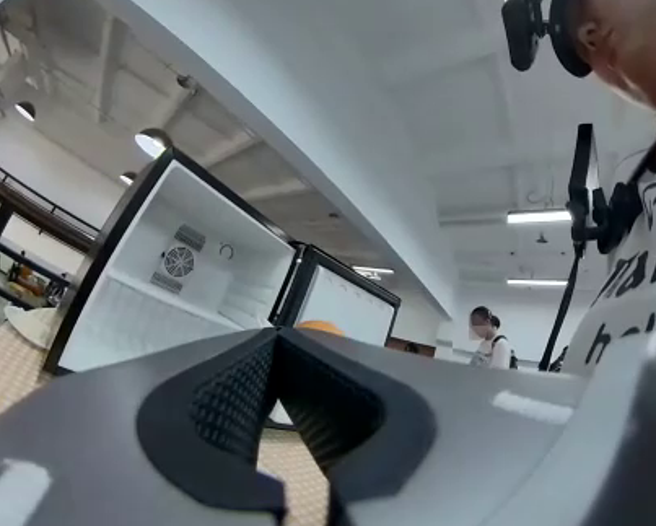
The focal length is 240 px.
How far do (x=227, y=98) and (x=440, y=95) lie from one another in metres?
2.37

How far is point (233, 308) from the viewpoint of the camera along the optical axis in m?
0.65

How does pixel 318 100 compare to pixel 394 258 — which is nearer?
pixel 318 100

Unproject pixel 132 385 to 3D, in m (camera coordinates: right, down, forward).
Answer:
(-0.055, 0.039, 0.057)

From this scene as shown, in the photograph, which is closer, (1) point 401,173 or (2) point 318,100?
(2) point 318,100

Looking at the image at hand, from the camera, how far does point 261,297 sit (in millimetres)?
616

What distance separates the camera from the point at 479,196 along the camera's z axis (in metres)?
3.59

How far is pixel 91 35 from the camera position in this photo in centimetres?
143.9

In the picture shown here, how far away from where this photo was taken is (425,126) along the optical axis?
108.51 inches

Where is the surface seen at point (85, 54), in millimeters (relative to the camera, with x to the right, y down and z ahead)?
(-3589, -3022, 1697)

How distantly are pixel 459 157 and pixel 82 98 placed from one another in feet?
21.67

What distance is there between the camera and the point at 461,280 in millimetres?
5811

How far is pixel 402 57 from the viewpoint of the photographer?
1993mm

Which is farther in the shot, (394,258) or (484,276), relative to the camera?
(484,276)

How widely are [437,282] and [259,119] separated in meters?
4.07

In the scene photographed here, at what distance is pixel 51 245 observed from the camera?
125.33 inches

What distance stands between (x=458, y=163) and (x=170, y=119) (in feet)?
16.02

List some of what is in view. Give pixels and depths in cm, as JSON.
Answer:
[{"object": "fridge", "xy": [176, 271], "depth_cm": 57.4}]
